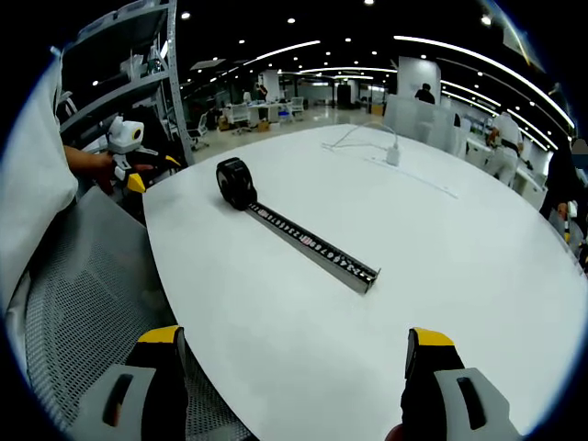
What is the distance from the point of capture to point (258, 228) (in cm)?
28.0

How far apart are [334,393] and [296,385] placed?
0.03 meters

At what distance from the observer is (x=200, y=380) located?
0.433 feet

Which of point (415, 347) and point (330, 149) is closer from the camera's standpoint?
point (415, 347)

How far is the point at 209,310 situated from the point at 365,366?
0.17 meters

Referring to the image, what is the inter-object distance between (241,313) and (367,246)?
0.17 metres

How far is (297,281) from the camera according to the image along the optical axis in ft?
0.69

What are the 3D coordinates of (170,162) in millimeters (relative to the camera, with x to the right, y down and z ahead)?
(-273, -155, 340)

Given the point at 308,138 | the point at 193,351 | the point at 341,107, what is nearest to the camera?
the point at 193,351

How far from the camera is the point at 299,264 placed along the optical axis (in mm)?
228

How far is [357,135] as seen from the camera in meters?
0.65

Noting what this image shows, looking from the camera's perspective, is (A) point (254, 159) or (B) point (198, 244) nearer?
(B) point (198, 244)

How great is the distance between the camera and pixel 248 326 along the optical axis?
17.3 cm

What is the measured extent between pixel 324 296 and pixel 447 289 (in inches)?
6.17

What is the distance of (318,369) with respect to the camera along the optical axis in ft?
0.45

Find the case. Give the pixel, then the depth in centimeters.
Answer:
[237, 182], 31.3 centimeters

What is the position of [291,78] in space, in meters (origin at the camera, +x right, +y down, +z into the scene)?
(-0.122, -4.453, 4.303)

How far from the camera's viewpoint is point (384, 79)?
3623 mm

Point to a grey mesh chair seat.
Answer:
[84, 304]
